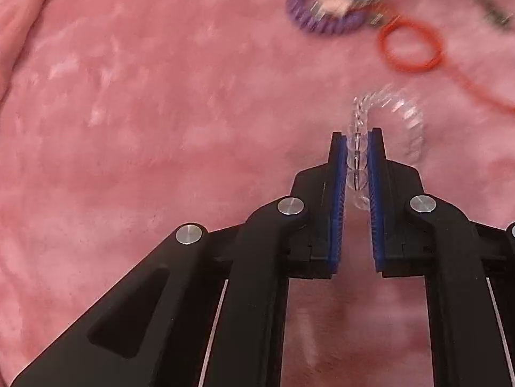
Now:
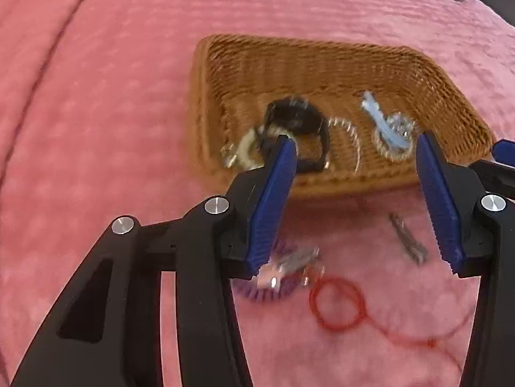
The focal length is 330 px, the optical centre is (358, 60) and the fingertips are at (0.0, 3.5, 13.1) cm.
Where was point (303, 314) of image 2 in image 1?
[370, 52]
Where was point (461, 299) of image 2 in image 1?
out of view
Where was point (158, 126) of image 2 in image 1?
out of view
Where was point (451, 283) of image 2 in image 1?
out of view
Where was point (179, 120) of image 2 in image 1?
out of view
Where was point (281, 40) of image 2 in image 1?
out of view
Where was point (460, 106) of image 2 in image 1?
out of view
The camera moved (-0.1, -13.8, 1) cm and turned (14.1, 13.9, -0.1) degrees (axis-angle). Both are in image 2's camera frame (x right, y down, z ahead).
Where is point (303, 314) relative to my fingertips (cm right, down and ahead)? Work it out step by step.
In image 1: (370, 52)
Lens distortion: too large to triangulate
Depth: about 17.9 cm
Right of the camera: about -3.9 cm
Down from the camera: about 17.9 cm
Offset = (right, down, depth) - fingertips = (-3.9, 17.9, 17.9) - (0.0, 3.5, 13.1) = (-3.9, 14.4, 4.8) cm
Between the fingers? no
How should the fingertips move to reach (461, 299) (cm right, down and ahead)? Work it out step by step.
In image 1: out of view, so can't triangulate
Depth: about 21.6 cm
Right of the camera: about 8.8 cm
Down from the camera: about 20.3 cm
Offset = (right, down, depth) - fingertips = (8.8, 20.3, 21.6) - (0.0, 3.5, 13.1) = (8.8, 16.8, 8.5) cm
Between the fingers? no
